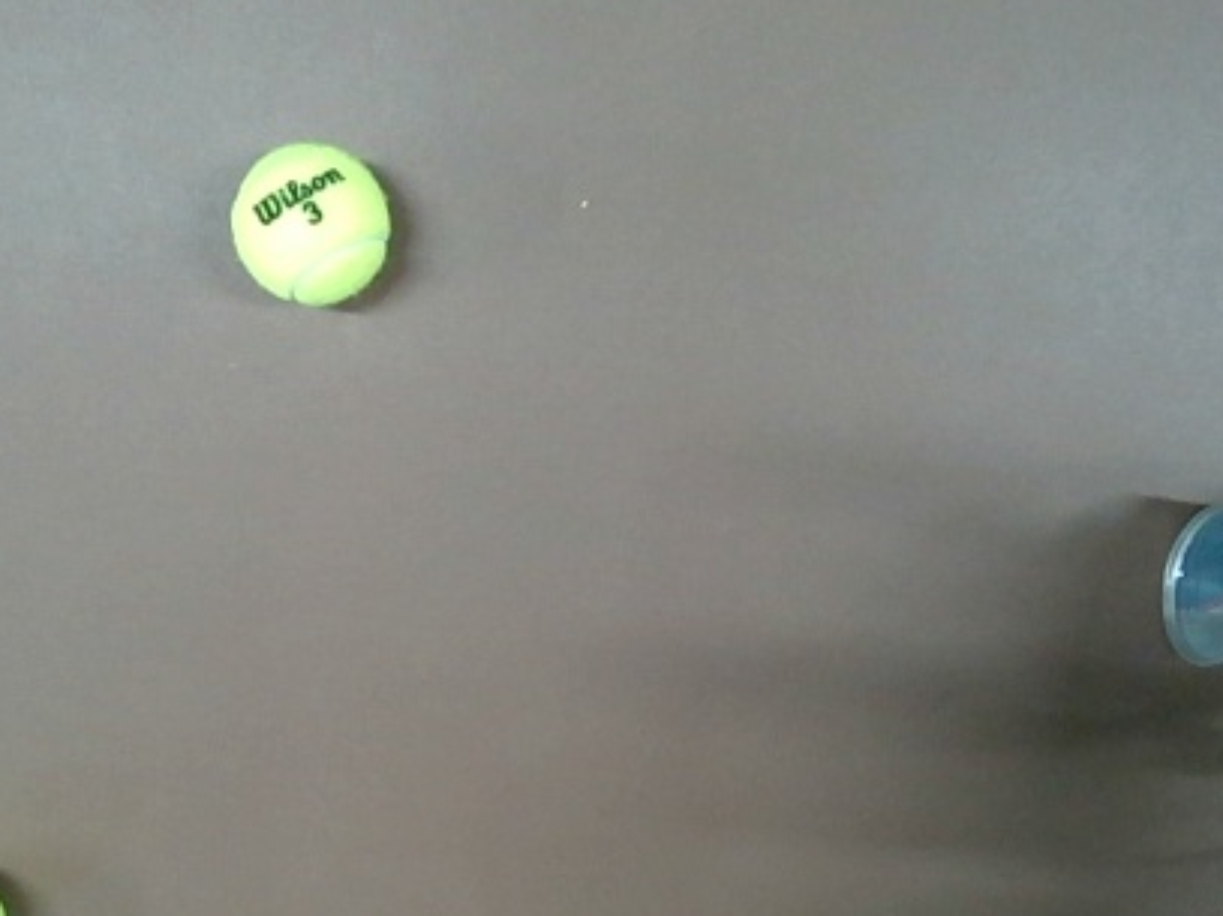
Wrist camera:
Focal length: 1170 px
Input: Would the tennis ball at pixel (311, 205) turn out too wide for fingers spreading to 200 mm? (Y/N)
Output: N.
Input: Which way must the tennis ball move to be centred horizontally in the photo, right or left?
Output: right
